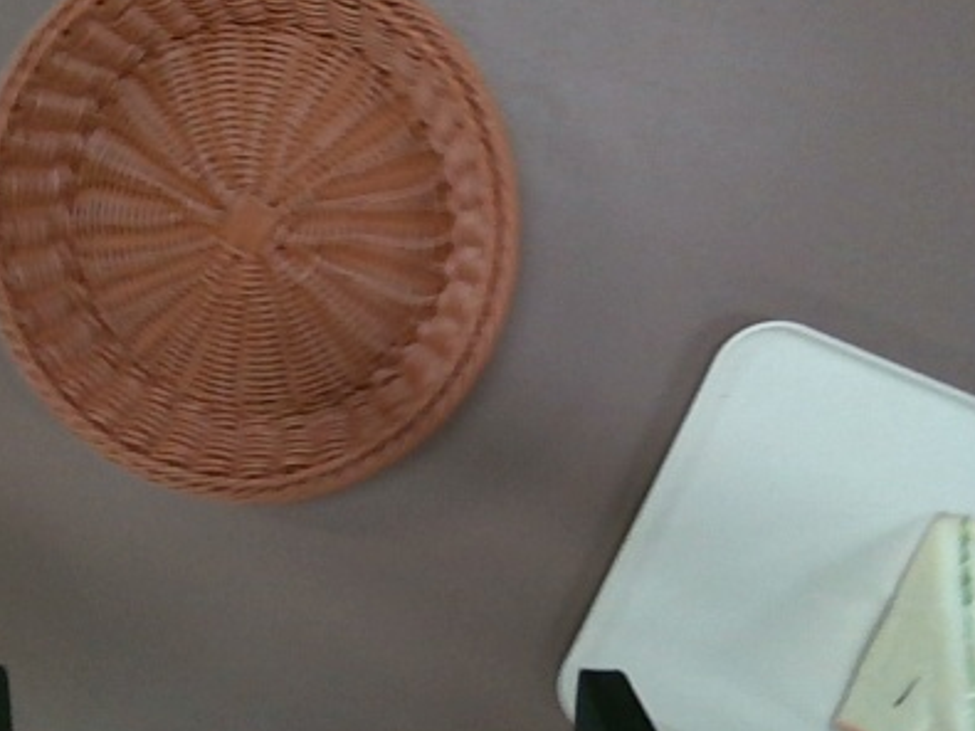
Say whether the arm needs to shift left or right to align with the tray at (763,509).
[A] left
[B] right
B
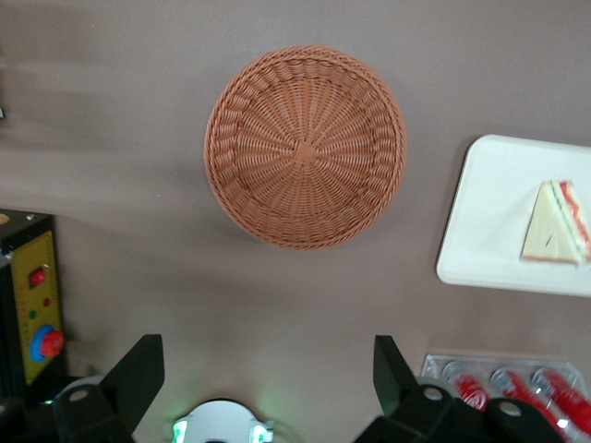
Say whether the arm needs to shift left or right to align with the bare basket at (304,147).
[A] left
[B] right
B
